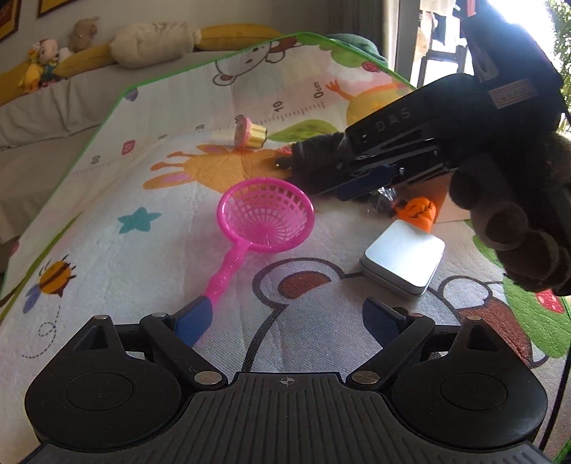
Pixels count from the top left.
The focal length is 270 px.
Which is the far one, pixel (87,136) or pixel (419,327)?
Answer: pixel (87,136)
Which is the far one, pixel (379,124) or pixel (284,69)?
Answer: pixel (284,69)
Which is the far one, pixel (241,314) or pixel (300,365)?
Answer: pixel (241,314)
